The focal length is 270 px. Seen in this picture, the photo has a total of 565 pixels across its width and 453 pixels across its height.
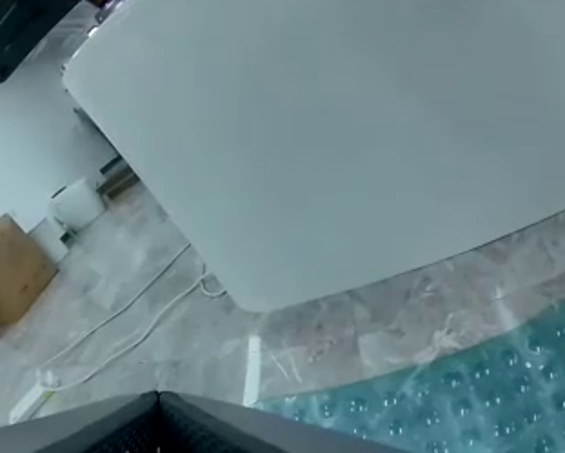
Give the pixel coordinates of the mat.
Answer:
(564,422)

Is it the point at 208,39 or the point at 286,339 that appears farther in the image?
the point at 286,339

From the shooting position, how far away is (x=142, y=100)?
1.117ft

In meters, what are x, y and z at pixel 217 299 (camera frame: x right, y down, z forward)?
(-0.154, 0.180, 0.660)

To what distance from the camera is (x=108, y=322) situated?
2.514 ft

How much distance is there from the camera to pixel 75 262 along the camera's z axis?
1623mm

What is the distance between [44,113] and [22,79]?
69.0cm

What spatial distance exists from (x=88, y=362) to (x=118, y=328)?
0.151m

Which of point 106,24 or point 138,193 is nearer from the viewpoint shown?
point 106,24

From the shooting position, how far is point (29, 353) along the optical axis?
797 millimetres

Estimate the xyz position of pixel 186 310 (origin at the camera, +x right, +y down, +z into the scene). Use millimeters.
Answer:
(-241, 220, 671)

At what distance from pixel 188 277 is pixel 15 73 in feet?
14.848

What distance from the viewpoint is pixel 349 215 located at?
457 mm

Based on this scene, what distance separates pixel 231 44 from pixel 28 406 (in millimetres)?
1055

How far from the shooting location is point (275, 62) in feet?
1.100

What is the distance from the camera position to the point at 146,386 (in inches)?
19.52

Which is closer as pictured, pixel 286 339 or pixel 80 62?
pixel 80 62

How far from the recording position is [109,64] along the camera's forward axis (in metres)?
0.305
